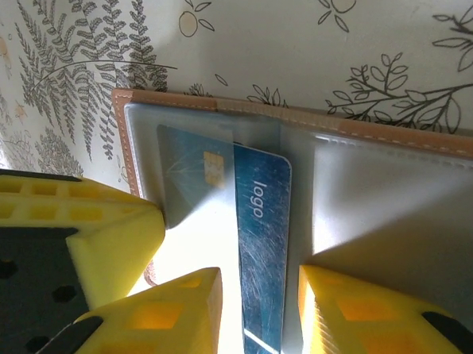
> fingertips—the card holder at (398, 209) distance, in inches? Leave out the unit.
1.8
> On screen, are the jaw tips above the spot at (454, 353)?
yes
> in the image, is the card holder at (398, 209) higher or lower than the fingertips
higher
